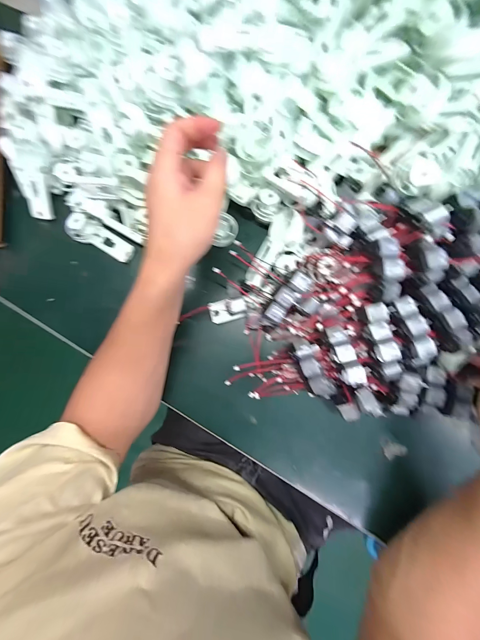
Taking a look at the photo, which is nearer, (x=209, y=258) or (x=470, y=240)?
(x=470, y=240)

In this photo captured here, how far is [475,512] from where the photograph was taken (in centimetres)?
22.0

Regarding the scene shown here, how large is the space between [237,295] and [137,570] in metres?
0.254

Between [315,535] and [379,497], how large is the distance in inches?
8.04

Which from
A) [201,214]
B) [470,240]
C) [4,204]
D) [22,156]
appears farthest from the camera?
[4,204]

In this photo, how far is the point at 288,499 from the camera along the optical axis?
0.434m

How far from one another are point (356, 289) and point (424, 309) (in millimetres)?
64

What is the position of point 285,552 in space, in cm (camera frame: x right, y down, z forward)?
(6.2, 32.9, 39.0)

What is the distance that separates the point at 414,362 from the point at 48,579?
13.02 inches

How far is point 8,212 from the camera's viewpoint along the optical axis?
1.131 ft

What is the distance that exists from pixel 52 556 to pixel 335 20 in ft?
1.839

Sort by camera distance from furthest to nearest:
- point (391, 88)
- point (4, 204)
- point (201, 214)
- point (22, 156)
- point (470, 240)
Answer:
point (4, 204), point (22, 156), point (391, 88), point (470, 240), point (201, 214)

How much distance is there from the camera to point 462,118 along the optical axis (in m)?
0.236

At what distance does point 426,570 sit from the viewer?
0.242m

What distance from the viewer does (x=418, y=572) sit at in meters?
0.247

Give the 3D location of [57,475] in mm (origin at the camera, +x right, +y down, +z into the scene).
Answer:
(-155, 130, 218)

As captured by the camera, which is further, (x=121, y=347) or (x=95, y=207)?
(x=95, y=207)

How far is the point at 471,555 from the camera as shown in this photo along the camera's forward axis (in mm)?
219

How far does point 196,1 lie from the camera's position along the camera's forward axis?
279 mm

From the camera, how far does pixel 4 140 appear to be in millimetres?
328

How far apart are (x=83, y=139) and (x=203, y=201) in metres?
0.236

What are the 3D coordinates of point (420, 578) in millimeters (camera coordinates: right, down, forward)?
(155, 223, 245)

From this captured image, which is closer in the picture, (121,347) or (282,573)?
(121,347)
